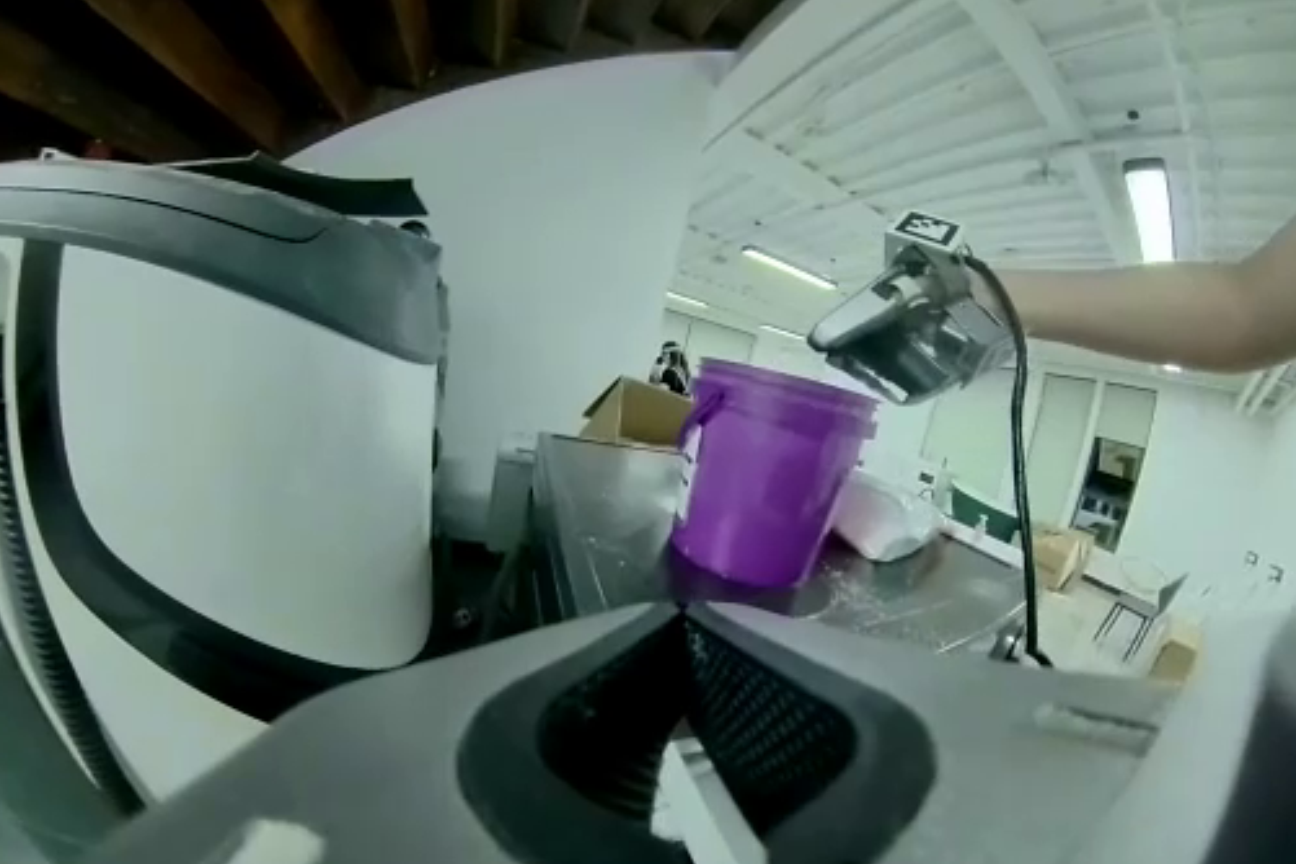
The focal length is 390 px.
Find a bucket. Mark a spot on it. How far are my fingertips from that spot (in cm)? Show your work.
Where the fingertips would meet: pixel (699, 588), depth ≈ 11.0 cm
Bucket: pixel (769, 446), depth ≈ 28.0 cm
Forward = object depth - fingertip depth = 28.0 - 11.0 = 17.0 cm
Right of the fingertips ≈ 6.3 cm
Down from the fingertips ≈ -2.6 cm
Straight-line distance = √(forward² + right² + down²) = √(17.0² + 6.3² + (-2.6)²) = 18.3 cm
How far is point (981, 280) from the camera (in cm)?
28.5
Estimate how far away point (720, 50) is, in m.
1.361
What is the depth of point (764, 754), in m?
0.070
